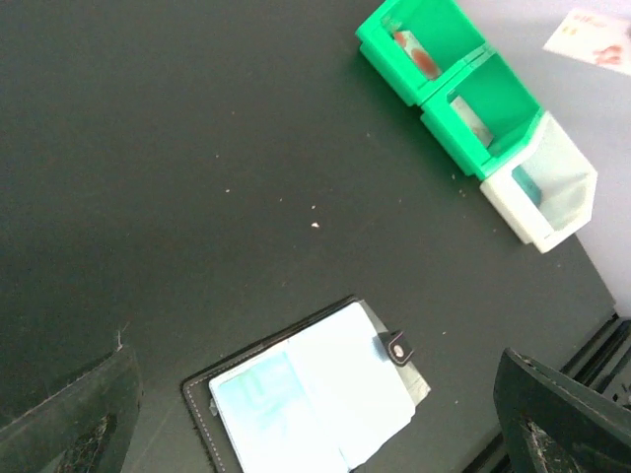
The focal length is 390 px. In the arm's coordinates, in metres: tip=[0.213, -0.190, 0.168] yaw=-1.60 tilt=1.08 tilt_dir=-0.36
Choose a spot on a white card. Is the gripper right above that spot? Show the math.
White card: at (593, 38)
Where the gripper would land: (167, 424)
Gap right in the picture ≈ 0.283 m
Gap up in the picture ≈ 0.338 m
Picture right, in the arm's axes = (cos(yaw), sin(yaw)) = (cos(-1.60), sin(-1.60)) = (-0.029, -1.000)
Picture up, in the arm's axes = (-sin(yaw), cos(yaw)) = (1.000, -0.029)
Move = gap right · picture right + gap up · picture up = 0.283 · (-0.029, -1.000) + 0.338 · (1.000, -0.029) = (0.330, -0.293) m
Goal = tip + move = (0.213, -0.190) + (0.330, -0.293) = (0.543, -0.483) m
Length of the move = √(0.330² + (-0.293)²) = 0.441 m
Lined up (within 0.02 m)? 0.441 ≥ 0.02, so no
